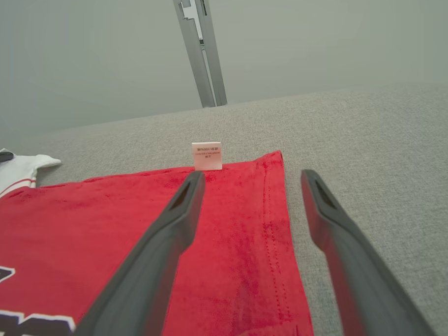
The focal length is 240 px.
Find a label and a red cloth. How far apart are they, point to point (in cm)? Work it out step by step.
Label: pixel (205, 150), depth: about 22.2 cm
Red cloth: pixel (37, 249), depth: about 19.4 cm
Difference in the image plane: about 15.9 cm
Depth difference = 22.2 - 19.4 = 2.8 cm
Straight-line distance = sqrt(difference in the image plane^2 + depth difference^2) = sqrt(15.9^2 + 2.8^2) = 16.1 cm
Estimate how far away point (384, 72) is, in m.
0.664
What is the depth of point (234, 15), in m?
0.578
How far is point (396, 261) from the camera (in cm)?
15.6
